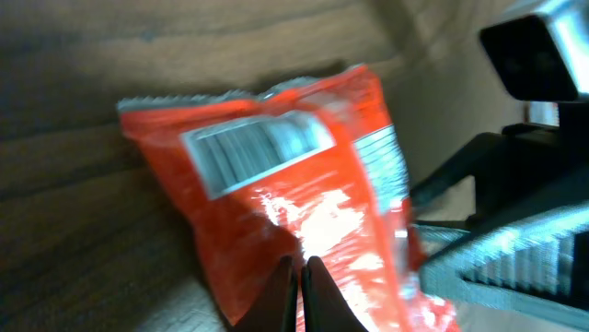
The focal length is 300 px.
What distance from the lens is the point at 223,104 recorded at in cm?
10.2

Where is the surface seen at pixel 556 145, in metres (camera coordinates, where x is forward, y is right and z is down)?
(0.136, 0.119, -0.010)

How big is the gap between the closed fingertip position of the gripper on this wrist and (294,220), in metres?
0.016

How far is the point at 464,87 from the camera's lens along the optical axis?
9.87 inches

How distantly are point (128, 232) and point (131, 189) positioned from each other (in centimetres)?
1.3

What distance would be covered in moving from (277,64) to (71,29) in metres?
0.073

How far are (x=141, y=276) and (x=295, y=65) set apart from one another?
10.5 centimetres

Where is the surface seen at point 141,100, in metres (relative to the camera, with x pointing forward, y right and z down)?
(0.097, -0.051, -0.022)

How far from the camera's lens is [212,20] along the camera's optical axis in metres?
0.115

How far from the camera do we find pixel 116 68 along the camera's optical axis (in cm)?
9.3

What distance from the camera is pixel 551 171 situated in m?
0.136

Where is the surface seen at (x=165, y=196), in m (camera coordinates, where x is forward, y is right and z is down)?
(0.098, -0.043, 0.010)

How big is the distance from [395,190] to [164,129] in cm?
8.8

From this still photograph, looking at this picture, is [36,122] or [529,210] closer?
[36,122]

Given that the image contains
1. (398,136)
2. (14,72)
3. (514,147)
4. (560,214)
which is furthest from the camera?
(398,136)

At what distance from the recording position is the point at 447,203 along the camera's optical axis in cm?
21.2

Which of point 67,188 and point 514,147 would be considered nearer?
point 67,188

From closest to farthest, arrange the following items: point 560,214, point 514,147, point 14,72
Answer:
point 14,72 < point 560,214 < point 514,147

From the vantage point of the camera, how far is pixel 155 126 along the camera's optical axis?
9.0 cm

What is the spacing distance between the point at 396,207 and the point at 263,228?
5.6 centimetres

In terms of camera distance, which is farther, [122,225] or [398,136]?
[398,136]

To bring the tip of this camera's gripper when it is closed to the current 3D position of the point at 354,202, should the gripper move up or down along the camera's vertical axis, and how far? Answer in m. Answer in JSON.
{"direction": "up", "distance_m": 0.021}

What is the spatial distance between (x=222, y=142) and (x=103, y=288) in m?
0.054

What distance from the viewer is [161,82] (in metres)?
0.101

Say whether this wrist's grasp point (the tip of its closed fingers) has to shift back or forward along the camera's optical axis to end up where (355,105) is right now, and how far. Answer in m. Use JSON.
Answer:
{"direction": "forward", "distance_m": 0.025}

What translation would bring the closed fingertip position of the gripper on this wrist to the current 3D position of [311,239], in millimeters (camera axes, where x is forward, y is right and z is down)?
(6, 6, -9)

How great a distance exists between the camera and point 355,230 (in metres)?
0.109
